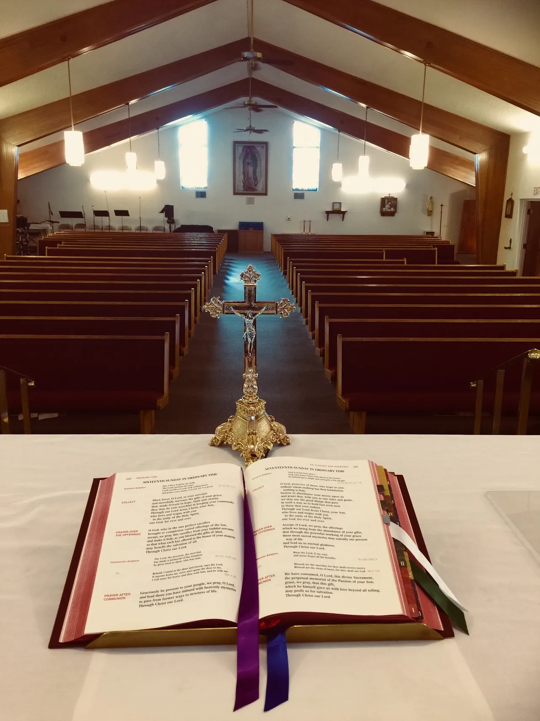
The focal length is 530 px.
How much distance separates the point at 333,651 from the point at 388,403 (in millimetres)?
2076

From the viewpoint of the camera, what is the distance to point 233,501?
86 centimetres

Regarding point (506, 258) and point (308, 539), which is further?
point (506, 258)

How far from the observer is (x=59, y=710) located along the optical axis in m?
0.58

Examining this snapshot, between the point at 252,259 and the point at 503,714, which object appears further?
the point at 252,259

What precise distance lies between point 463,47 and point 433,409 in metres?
5.40

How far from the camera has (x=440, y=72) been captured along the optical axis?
24.8 feet

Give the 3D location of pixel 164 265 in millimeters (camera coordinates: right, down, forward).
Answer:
(-1111, -1007, 5637)

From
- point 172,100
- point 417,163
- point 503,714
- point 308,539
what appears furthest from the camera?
point 172,100

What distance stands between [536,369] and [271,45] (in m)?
9.03

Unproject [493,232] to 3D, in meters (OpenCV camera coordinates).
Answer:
(3.85, -2.21, 9.20)

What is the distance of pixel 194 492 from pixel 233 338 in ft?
14.8

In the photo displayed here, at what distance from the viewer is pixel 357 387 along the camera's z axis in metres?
2.88

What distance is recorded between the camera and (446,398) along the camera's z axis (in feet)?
9.00

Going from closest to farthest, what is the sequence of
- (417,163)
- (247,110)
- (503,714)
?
1. (503,714)
2. (417,163)
3. (247,110)

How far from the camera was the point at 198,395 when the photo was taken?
12.3 feet

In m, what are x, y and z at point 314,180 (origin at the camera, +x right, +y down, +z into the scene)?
(1.32, -5.40, 16.00)

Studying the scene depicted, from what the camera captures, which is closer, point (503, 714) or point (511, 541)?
point (503, 714)

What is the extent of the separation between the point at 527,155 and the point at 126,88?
6.69 meters

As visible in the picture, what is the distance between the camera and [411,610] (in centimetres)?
69

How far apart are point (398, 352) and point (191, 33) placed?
775cm

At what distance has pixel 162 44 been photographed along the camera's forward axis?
8336 mm

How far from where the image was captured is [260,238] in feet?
51.2
